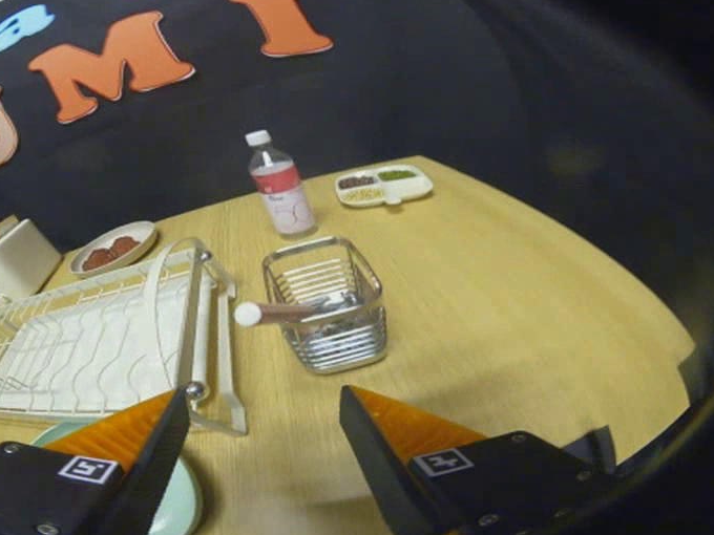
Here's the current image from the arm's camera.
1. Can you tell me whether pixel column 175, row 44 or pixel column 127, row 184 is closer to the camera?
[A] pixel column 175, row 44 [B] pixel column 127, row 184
A
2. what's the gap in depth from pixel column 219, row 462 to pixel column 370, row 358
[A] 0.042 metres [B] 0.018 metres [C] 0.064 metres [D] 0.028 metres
C
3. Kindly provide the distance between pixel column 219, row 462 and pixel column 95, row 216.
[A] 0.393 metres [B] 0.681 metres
B
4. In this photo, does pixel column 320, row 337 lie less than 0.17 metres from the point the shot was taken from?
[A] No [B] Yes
A
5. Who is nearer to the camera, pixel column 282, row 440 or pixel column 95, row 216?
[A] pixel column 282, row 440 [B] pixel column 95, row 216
A
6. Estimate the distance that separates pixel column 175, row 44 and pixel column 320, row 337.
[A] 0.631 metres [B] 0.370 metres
A
